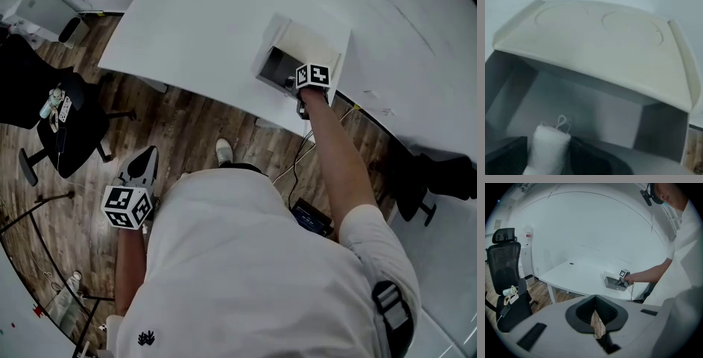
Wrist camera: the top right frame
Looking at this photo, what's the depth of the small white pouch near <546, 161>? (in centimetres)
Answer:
8.4 cm
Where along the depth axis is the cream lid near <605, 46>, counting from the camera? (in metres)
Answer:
0.105 m
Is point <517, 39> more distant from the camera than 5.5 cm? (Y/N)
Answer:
Y
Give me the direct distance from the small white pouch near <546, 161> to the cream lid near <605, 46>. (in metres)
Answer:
0.126 m
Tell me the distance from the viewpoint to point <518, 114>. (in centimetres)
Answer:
11.8 cm
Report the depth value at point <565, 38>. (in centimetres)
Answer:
10.6 cm
